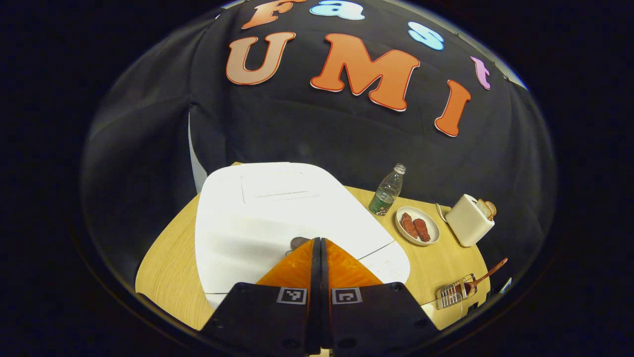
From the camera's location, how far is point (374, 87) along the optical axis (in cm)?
42.0

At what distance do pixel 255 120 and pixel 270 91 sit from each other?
0.146 meters

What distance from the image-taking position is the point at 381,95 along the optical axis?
0.432 meters

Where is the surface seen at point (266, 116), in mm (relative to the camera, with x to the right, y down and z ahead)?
(-192, -273, 542)

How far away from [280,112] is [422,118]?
530 millimetres

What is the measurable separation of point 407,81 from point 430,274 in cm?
69.4

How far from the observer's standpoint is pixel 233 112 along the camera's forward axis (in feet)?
1.840

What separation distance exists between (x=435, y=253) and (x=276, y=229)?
1.612ft

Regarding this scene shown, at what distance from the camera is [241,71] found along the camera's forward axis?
0.434 meters

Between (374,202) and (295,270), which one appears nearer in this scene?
(295,270)

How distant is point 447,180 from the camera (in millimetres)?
542

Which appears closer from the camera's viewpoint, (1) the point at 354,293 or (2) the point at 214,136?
(1) the point at 354,293

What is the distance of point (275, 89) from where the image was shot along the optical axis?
475 mm

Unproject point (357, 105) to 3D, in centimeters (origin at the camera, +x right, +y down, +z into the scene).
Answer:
(14.0, -28.0, 46.8)

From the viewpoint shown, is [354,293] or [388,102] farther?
[388,102]

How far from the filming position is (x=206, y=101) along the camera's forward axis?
542 millimetres

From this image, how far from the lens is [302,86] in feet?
1.496
